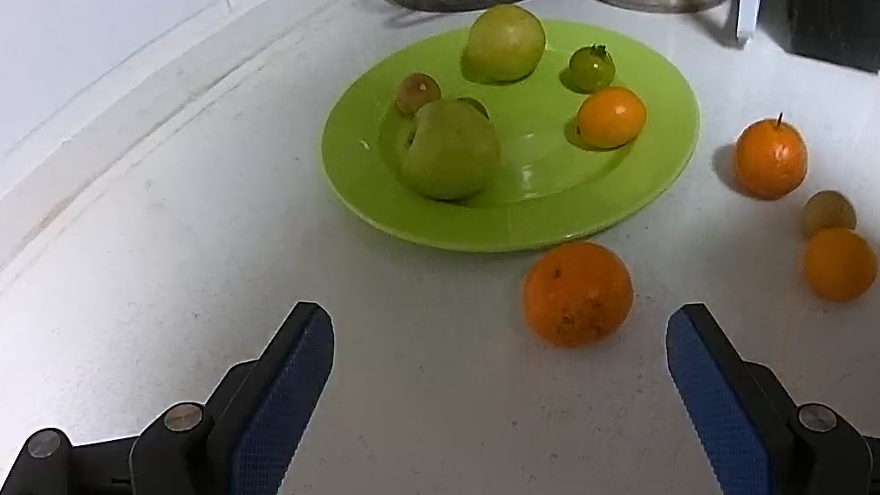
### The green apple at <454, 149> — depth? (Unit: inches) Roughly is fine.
10 in.

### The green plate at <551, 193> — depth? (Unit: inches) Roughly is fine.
11 in.

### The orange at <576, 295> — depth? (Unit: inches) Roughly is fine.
7 in.

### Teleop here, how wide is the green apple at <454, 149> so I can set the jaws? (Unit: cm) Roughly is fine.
4 cm.

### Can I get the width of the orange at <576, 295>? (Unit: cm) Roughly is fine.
4 cm.

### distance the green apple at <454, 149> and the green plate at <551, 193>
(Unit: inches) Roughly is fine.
2 in.

